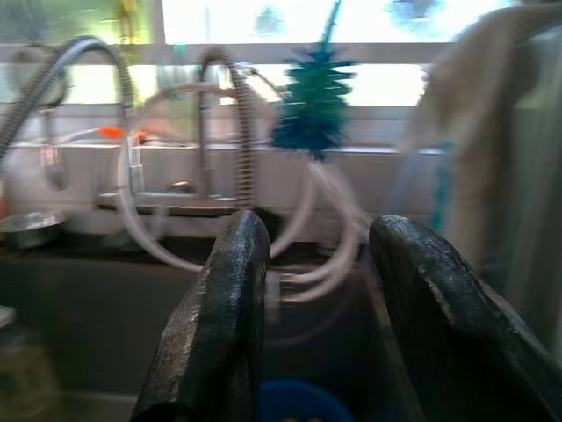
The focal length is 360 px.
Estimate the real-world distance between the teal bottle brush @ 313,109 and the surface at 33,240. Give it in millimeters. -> 438 mm
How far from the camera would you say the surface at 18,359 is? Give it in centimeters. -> 46.2 cm
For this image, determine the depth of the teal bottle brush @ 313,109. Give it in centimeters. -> 27.6 cm
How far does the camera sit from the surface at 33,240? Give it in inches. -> 19.0 in
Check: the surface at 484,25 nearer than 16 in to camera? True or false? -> true
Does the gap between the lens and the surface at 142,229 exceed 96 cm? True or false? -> false
